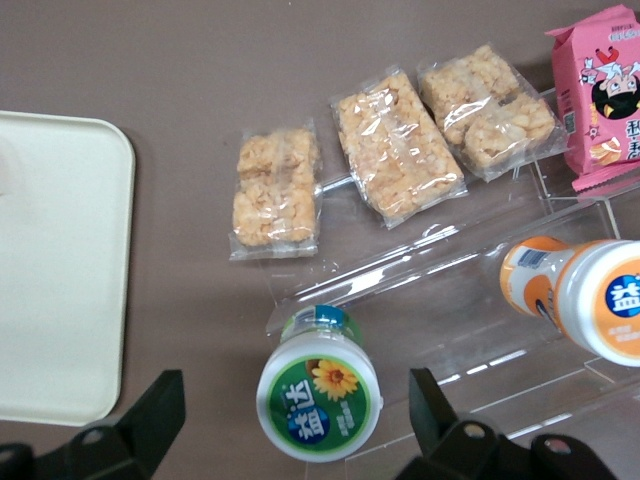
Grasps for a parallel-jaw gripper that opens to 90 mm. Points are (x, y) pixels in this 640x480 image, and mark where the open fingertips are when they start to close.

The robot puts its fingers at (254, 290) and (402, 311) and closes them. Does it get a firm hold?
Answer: No

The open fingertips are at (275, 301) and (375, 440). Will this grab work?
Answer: Yes

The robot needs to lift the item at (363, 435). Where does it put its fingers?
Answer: [[246, 370], [396, 381]]

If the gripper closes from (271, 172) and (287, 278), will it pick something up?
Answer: No

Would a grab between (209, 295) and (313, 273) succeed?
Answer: No

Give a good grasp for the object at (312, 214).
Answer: [[226, 185], [335, 182]]

